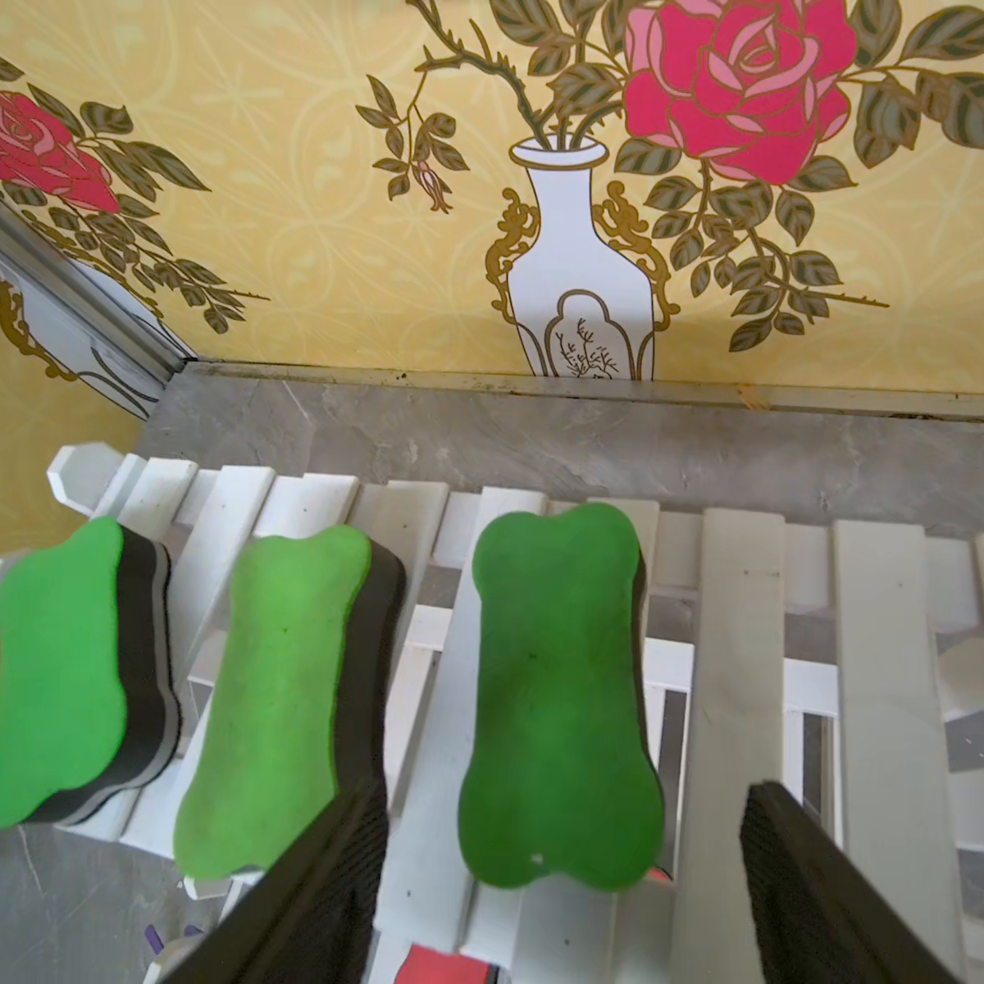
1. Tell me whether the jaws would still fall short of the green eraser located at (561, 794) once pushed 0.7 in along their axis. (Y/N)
N
